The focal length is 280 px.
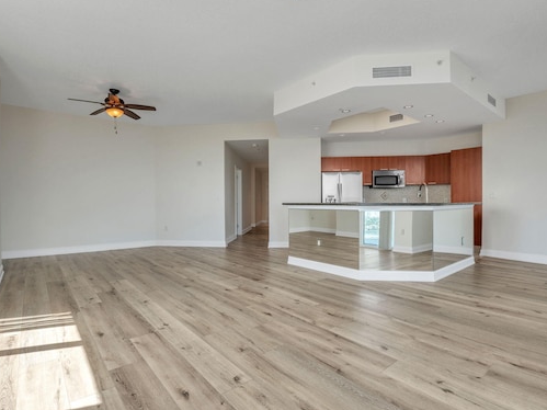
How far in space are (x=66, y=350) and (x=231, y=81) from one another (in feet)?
12.9

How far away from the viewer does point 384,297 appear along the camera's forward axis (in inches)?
126

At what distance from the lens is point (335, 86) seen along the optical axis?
154 inches

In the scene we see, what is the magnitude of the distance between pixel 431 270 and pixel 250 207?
7.99 m

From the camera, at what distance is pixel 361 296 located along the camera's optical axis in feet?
10.6

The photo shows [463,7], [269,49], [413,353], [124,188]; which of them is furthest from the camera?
[124,188]

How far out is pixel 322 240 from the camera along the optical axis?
4.58 m

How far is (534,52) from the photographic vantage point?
12.1 feet

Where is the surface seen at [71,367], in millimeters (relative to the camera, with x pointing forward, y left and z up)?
(1781, 1306, -1052)

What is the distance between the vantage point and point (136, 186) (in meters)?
6.72

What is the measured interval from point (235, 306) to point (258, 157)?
7547 mm

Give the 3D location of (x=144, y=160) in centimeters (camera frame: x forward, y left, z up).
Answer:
(681, 315, 107)

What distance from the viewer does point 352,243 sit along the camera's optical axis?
414 cm

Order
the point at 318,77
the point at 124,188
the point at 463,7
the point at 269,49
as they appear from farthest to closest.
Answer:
the point at 124,188, the point at 318,77, the point at 269,49, the point at 463,7

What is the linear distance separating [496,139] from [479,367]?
17.5 feet

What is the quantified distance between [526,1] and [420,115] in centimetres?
244

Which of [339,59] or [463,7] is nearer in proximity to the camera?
[463,7]

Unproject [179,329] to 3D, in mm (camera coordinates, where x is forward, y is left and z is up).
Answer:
(2360, 799, -1049)

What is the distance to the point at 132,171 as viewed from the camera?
6656 millimetres

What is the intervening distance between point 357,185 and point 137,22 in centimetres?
618

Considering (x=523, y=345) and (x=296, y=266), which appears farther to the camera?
(x=296, y=266)

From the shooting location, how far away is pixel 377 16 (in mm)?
2914

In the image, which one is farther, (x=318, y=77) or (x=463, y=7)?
(x=318, y=77)
